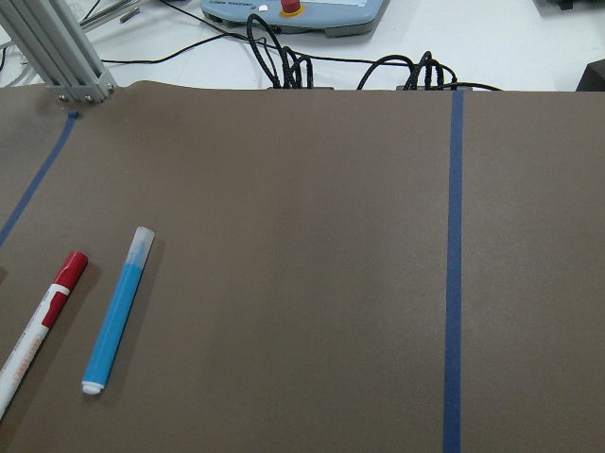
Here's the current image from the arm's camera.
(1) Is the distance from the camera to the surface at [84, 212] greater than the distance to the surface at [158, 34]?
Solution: no
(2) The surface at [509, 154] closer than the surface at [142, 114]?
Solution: yes
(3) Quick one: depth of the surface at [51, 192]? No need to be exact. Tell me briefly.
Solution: 42 cm or so.
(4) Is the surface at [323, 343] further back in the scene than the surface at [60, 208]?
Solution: no
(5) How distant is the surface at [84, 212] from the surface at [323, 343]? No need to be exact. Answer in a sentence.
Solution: They're about 26 cm apart.
